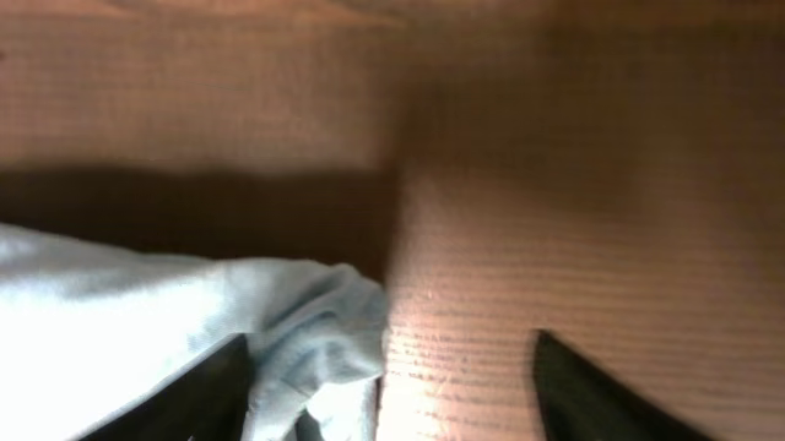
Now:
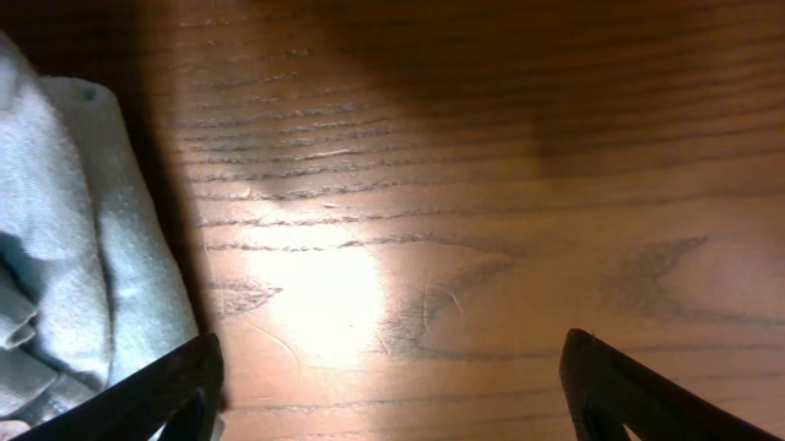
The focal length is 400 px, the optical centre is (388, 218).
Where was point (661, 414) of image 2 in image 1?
on the gripper
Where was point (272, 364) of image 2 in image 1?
out of view
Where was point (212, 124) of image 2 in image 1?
[429, 337]
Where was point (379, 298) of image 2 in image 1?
out of view
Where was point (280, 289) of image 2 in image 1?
out of view
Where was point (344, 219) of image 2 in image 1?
[507, 427]
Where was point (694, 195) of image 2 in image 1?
out of view
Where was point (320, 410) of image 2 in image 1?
out of view
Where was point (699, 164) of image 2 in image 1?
out of view
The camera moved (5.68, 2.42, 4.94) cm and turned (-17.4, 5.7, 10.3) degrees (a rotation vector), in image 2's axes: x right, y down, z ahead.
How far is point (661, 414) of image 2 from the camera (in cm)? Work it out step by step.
In image 1: it moves with the camera, so can't triangulate
Estimated depth ≈ 6.2 cm
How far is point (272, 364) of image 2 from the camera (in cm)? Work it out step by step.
In image 1: out of view, so can't triangulate
Estimated depth ≈ 15.9 cm
